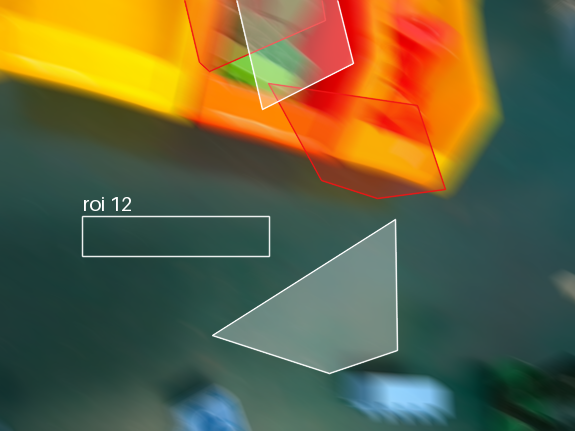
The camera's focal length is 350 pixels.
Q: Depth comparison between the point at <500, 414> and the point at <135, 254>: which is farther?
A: The point at <500, 414>.
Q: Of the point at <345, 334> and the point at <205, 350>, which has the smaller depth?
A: The point at <205, 350>.
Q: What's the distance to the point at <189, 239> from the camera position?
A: 237 mm.
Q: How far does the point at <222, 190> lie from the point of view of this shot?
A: 265 mm.
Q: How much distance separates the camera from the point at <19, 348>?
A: 161 mm.
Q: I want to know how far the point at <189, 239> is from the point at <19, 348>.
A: 121 mm.
